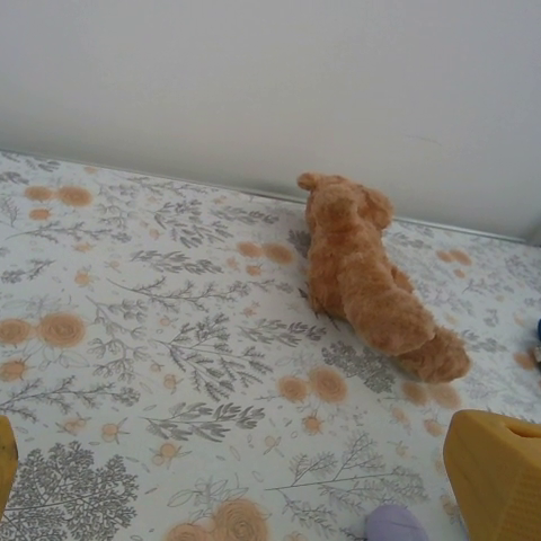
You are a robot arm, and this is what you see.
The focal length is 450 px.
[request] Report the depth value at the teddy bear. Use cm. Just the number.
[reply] 44.3
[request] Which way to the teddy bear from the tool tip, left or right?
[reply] right
